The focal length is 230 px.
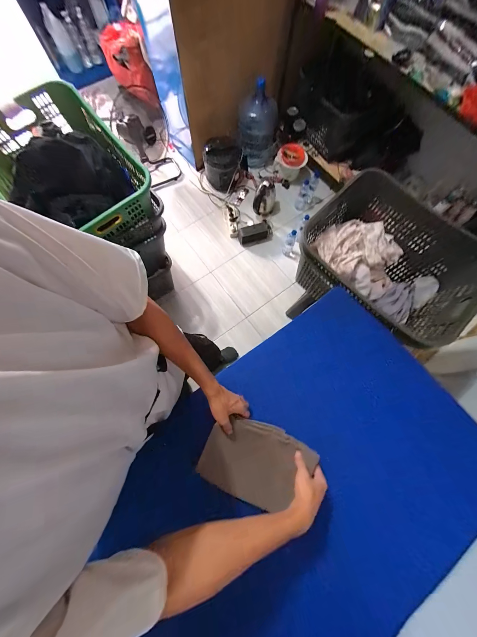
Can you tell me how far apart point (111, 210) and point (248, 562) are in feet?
2.93

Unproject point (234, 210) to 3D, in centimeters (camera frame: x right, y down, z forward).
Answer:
(-2.6, -75.1, 160.0)

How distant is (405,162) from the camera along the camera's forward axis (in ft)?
5.12

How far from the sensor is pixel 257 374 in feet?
2.19

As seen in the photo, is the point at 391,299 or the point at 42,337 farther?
the point at 391,299

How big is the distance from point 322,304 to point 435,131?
1.60m

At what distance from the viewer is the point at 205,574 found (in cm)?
31.6

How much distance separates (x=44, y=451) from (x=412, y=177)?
2220 millimetres

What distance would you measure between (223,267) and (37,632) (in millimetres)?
1502

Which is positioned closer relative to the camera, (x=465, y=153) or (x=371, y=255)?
(x=371, y=255)

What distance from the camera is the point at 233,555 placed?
0.34 metres

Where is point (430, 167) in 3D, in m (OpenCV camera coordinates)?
(1.244, -0.980, 1.486)

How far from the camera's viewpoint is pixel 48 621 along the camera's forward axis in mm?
198

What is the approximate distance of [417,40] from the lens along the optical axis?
1.05 meters

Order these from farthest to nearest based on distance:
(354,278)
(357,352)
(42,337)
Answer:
(354,278), (357,352), (42,337)

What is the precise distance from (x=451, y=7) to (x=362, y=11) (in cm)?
35.0

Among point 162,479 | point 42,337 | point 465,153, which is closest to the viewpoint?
point 42,337

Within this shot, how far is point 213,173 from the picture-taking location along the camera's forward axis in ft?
5.27

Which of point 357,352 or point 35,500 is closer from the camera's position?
point 35,500

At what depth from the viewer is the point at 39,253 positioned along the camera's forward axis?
17.9 cm

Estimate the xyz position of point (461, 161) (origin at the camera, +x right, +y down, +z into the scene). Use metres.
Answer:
(1.337, -0.937, 1.370)

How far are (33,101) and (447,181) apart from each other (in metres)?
2.15

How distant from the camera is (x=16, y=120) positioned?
2.589ft
